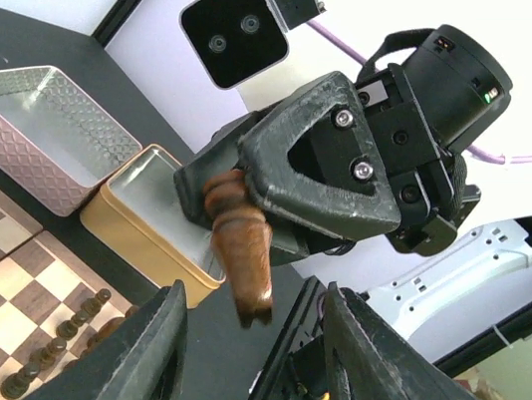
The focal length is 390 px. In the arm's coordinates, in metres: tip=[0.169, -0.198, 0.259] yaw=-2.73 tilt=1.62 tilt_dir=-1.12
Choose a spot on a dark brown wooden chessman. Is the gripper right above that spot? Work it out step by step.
Dark brown wooden chessman: pixel (243, 233)
Spot straight below the gripper: below the image
Error right in the image ≈ -0.015 m
Error up in the image ≈ 0.003 m
Image right, in the arm's axes = (cos(yaw), sin(yaw)) = (cos(-2.73), sin(-2.73)) = (-0.916, -0.400)
Image up, in the arm's axes = (-sin(yaw), cos(yaw)) = (0.400, -0.916)
Move = error right × image right + error up × image up = -0.015 × (-0.916, -0.400) + 0.003 × (0.400, -0.916) = (0.015, 0.003) m
New position = tip + move = (0.169, -0.198) + (0.015, 0.003) = (0.184, -0.195) m
Length of the move = √(0.015² + 0.003²) = 0.015 m
Lined up (within 0.02 m)? 0.015 < 0.02, so yes
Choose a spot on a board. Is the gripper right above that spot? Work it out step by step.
Board: pixel (8, 313)
Spot straight below the gripper: below the image
Error right in the image ≈ -0.043 m
Error up in the image ≈ 0.150 m
Image right, in the arm's axes = (cos(yaw), sin(yaw)) = (cos(-2.73), sin(-2.73)) = (-0.916, -0.400)
Image up, in the arm's axes = (-sin(yaw), cos(yaw)) = (0.400, -0.916)
Move = error right × image right + error up × image up = -0.043 × (-0.916, -0.400) + 0.150 × (0.400, -0.916) = (0.099, -0.120) m
New position = tip + move = (0.169, -0.198) + (0.099, -0.120) = (0.268, -0.318) m
Length of the move = √(0.099² + (-0.120)²) = 0.156 m
Lined up (within 0.02 m)? 0.156 ≥ 0.02, so no
